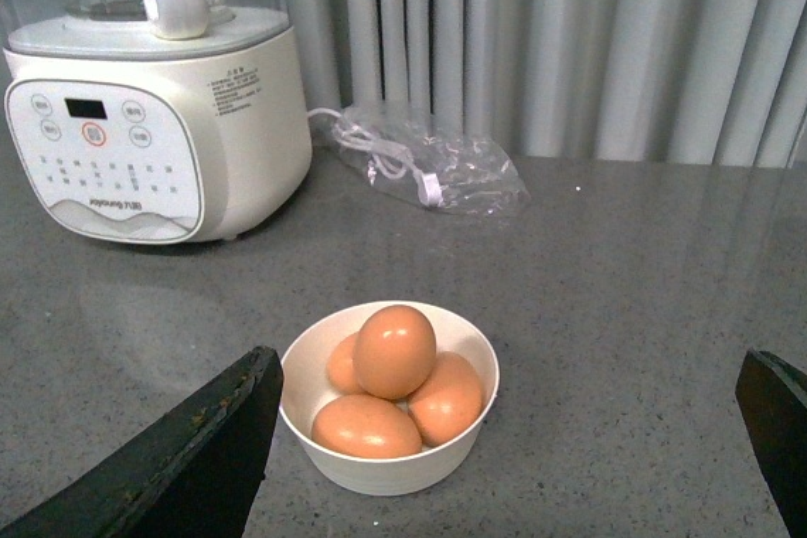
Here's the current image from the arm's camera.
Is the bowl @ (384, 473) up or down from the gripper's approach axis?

down

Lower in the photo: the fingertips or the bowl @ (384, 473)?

the bowl @ (384, 473)

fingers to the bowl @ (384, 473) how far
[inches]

approx. 7.6 inches

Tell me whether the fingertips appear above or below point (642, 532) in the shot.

above

